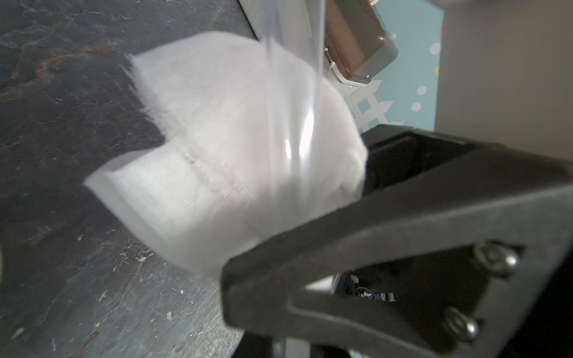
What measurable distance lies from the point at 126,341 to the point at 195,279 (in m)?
0.061

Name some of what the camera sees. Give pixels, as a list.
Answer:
- folded white cloth (236, 154)

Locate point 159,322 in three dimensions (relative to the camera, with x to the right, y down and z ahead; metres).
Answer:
(-0.114, 0.122, 0.175)

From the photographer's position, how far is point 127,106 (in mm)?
220

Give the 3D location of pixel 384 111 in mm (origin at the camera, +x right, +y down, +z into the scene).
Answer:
(259, -159, 542)

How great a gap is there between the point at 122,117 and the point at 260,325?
0.832ft

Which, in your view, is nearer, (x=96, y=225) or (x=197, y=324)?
(x=96, y=225)

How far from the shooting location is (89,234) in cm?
16.5

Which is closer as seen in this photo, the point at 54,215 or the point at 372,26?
the point at 54,215

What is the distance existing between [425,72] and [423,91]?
0.040 metres

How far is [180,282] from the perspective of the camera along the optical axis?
0.644 ft

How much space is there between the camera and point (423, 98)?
19.25 inches

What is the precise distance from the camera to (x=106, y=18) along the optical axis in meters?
0.238

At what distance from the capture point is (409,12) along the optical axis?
1.465 ft

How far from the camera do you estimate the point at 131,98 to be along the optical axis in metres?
0.226

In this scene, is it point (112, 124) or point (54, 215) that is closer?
point (54, 215)

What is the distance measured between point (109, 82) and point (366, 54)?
0.371m

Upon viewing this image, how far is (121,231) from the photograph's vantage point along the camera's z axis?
0.179 m
